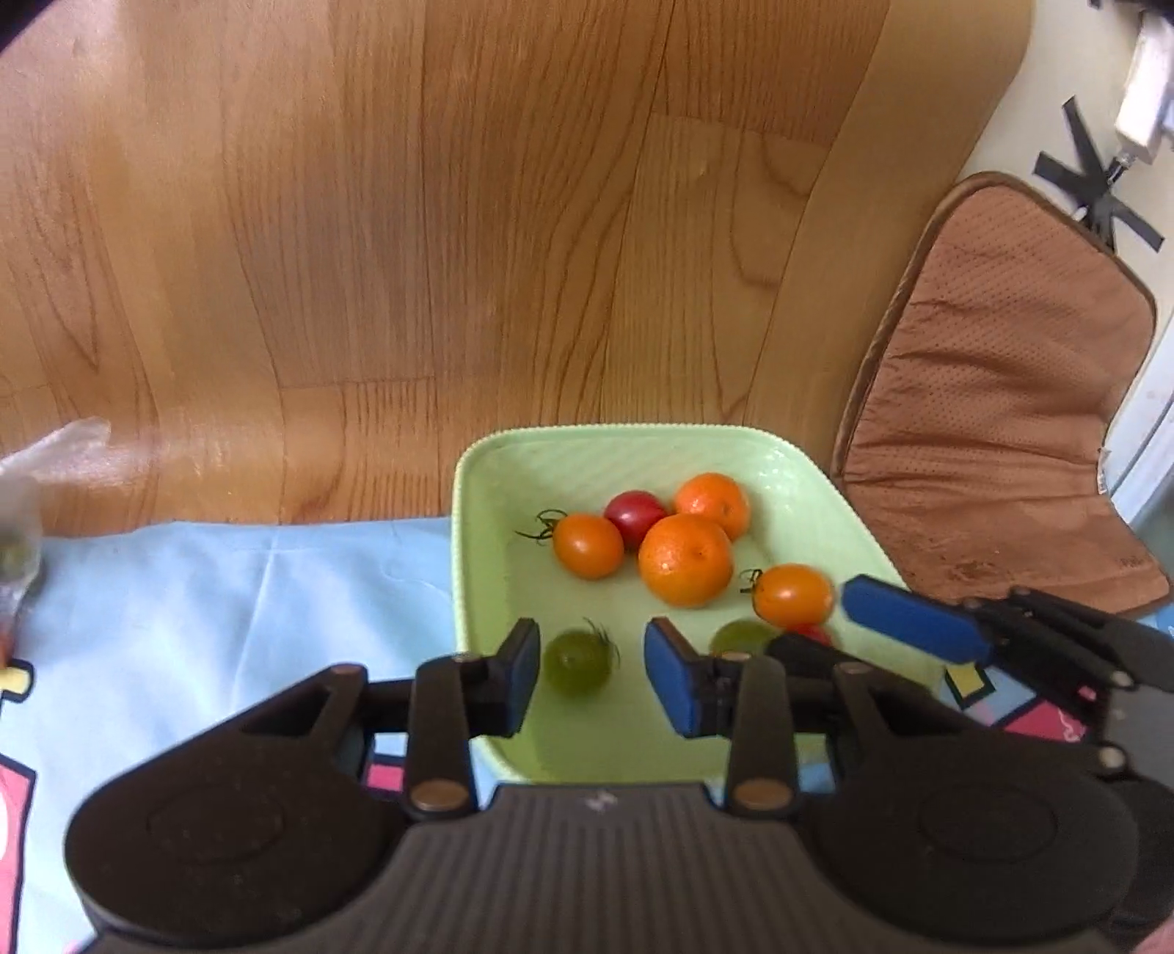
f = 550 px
Measured point to point, the pale green basket at [613, 737] and the dark green tomato at [580, 657] are 3.5cm apart.
To fit around the dark green tomato at [580, 657], the fingers should spread 2.8cm.
The segment joining the brown cushion at [1009, 349] and the orange at [687, 555] has a length of 27.1cm.
From the camera's viewpoint, the farther of the brown cushion at [1009, 349] and the pale green basket at [613, 737] is the brown cushion.
The dark green tomato at [580, 657] has a depth from the camera of 19.4cm.
